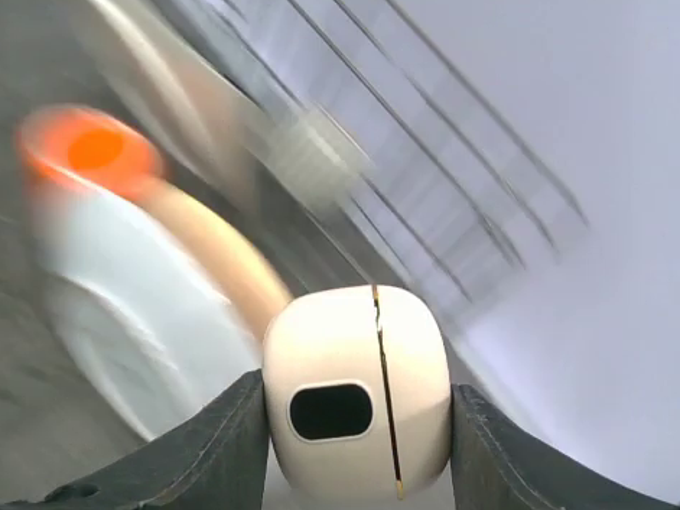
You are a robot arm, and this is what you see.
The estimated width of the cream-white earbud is 42 millimeters.
